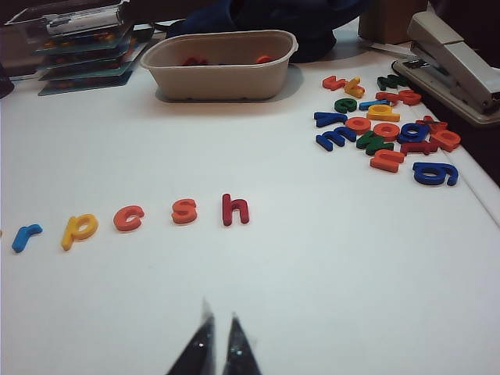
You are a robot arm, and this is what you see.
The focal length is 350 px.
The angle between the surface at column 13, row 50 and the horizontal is 84°.
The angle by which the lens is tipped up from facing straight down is 50°.
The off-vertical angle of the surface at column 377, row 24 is 2°.
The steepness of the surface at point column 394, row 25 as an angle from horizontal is 90°.
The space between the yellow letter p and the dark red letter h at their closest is 4.0 inches.
